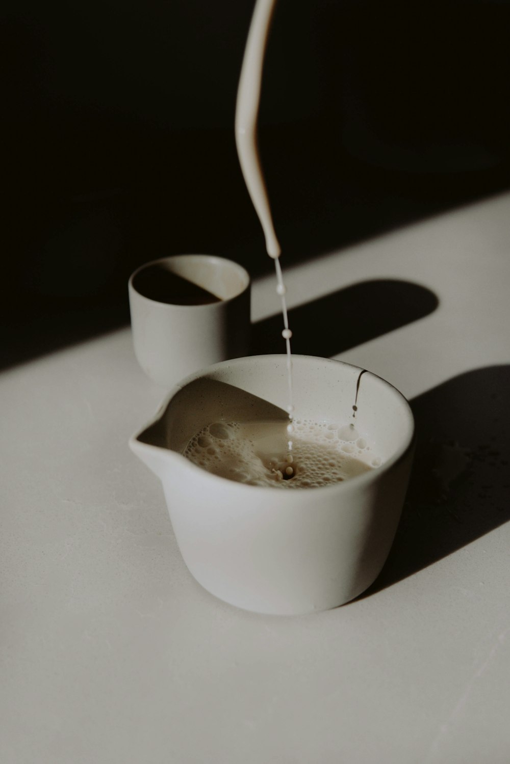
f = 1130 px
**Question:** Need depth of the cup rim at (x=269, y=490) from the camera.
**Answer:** approximately 439 millimeters

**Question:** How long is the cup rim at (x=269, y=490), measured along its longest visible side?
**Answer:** approximately 112 millimeters

